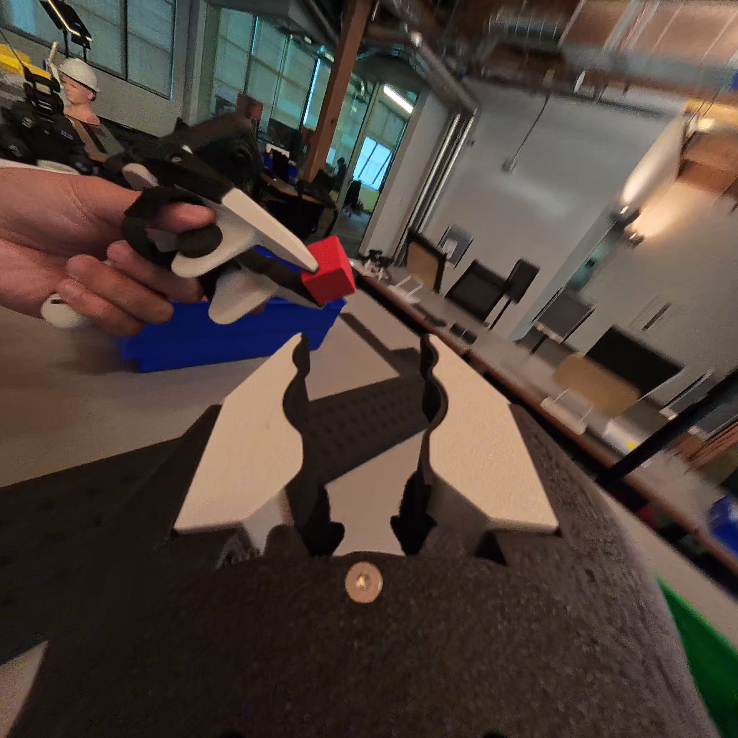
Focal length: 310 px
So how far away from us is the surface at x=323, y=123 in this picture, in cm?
387.3 cm

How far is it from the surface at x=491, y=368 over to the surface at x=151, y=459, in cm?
172.2 cm

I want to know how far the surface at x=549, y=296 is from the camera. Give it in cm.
462.4 cm

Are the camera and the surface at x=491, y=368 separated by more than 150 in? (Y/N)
N

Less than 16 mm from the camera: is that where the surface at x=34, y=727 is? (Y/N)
N

